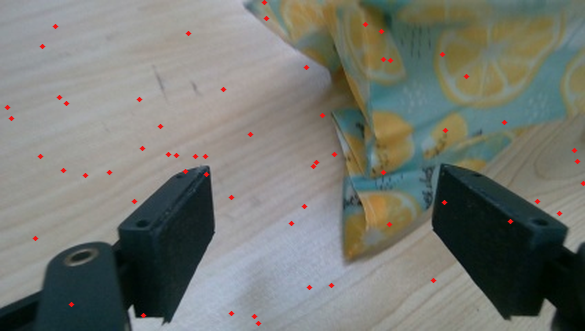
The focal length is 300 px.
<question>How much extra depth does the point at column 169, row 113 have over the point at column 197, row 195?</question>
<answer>11.4 cm</answer>
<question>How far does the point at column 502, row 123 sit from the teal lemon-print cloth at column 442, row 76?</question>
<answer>4.6 cm</answer>
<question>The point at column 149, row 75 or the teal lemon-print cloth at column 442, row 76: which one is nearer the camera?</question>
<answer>the teal lemon-print cloth at column 442, row 76</answer>
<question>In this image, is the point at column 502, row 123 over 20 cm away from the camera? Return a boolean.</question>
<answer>false</answer>
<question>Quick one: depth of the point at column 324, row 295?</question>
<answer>13.9 cm</answer>
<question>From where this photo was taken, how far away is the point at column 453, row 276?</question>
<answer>14.1 cm</answer>
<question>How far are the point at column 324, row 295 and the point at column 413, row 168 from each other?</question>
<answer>7.6 cm</answer>
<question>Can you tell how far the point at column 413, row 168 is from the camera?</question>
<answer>15.2 cm</answer>
